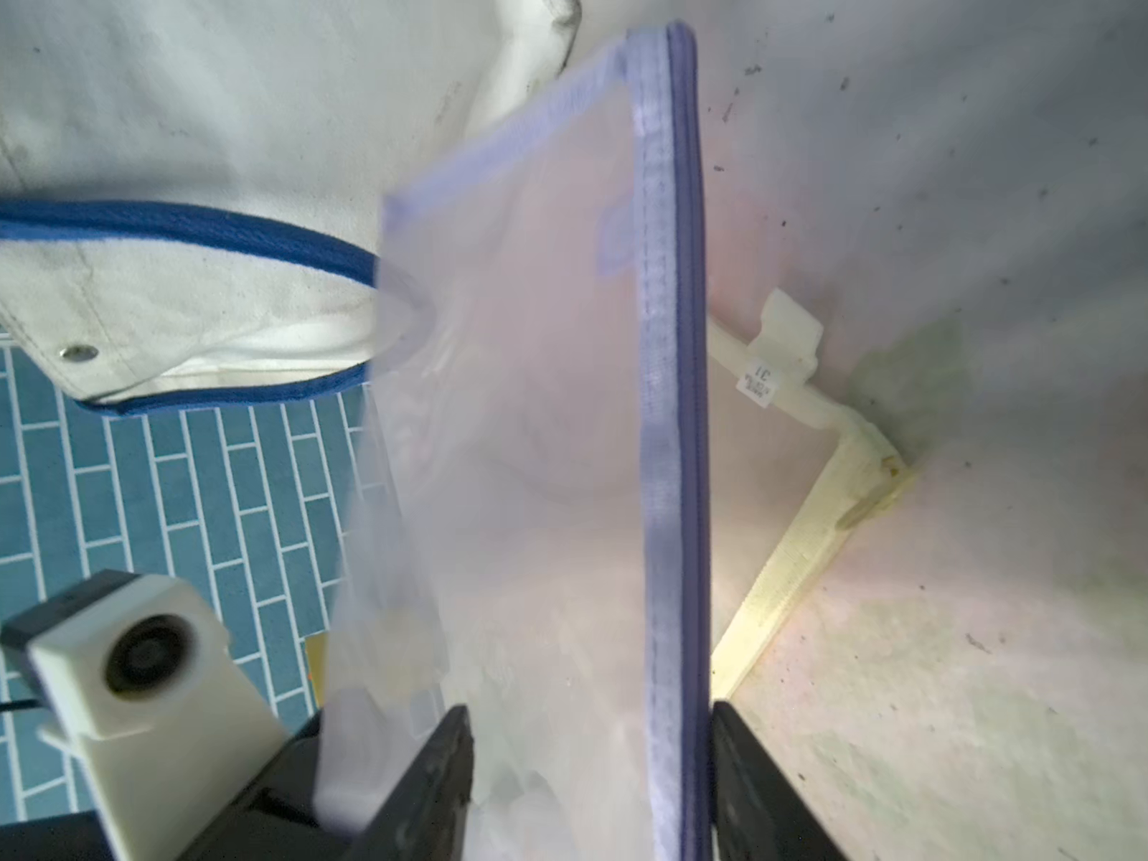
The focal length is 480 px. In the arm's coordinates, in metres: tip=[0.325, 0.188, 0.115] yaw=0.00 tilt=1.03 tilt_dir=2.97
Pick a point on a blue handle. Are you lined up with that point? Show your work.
Blue handle: at (180, 230)
Going straight down, the gripper lands at: (870, 569)
Offset right in the picture: about -0.172 m
Offset up in the picture: about 0.093 m
Picture right, in the arm's axes = (cos(yaw), sin(yaw)) = (cos(0.00), sin(0.00)) = (1.000, 0.000)
Picture up, in the arm's axes = (-sin(yaw), cos(yaw)) = (0.000, 1.000)
Move = offset right * picture right + offset up * picture up = -0.172 * (1.000, 0.000) + 0.093 * (0.000, 1.000) = (-0.172, 0.093) m
Target = tip + move = (0.325, 0.188) + (-0.172, 0.093) = (0.153, 0.281) m
Length of the move = sqrt((-0.172)^2 + 0.093^2) = 0.196 m
Lined up (within 0.02 m)? 0.196 >= 0.02, so no
